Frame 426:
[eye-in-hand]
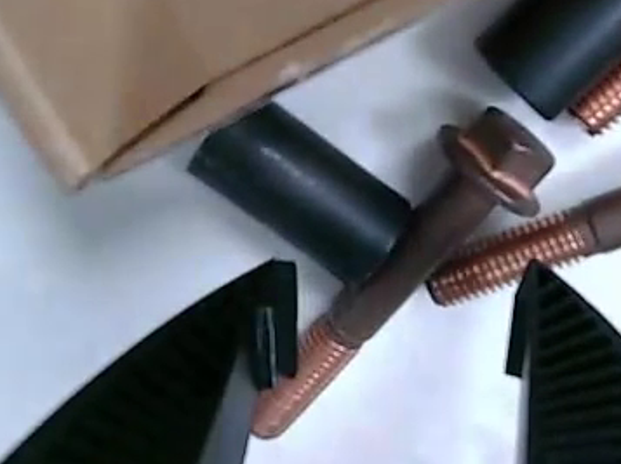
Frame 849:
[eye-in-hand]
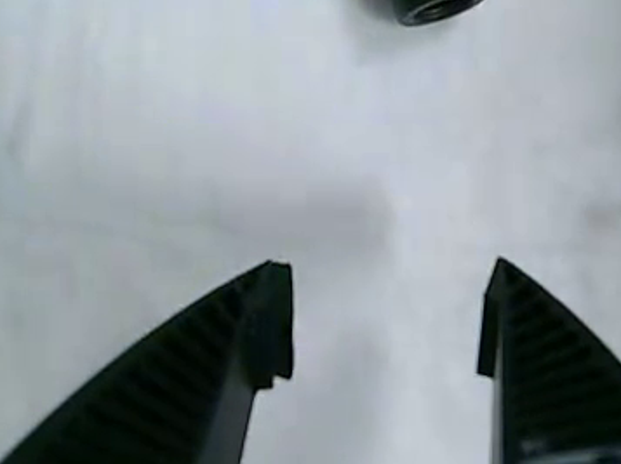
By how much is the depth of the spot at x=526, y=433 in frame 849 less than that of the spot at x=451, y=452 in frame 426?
8.1 centimetres
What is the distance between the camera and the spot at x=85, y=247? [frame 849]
16.7 centimetres
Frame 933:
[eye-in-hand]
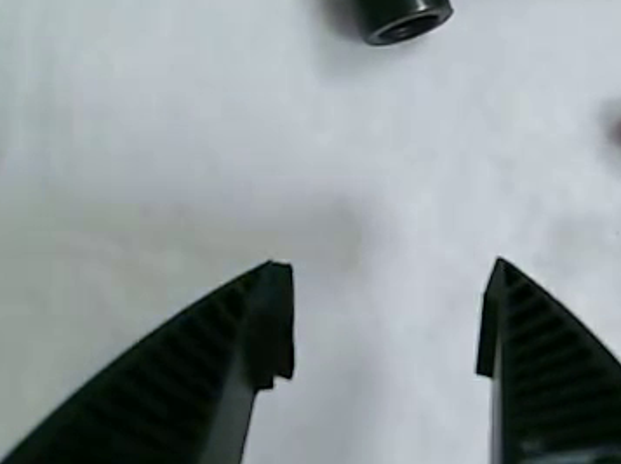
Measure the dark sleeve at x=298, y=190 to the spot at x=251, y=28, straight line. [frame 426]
3.3 centimetres
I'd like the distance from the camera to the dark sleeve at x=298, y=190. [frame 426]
13.9 centimetres
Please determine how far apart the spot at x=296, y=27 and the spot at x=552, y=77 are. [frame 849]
5.6 centimetres
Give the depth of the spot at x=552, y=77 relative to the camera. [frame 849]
16.3 centimetres
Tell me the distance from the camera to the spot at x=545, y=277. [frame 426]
12.6 centimetres
